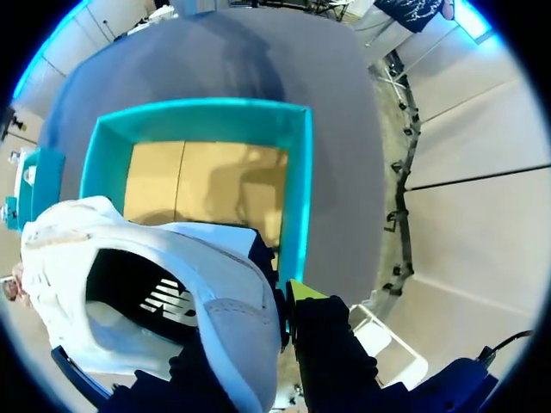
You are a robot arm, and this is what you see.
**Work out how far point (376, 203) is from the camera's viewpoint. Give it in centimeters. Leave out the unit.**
36.8

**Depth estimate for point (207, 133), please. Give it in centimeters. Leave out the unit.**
29.7

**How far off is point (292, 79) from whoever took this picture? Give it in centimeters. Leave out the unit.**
35.6

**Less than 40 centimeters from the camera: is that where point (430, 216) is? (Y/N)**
N.

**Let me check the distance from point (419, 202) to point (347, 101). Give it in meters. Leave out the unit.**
1.018

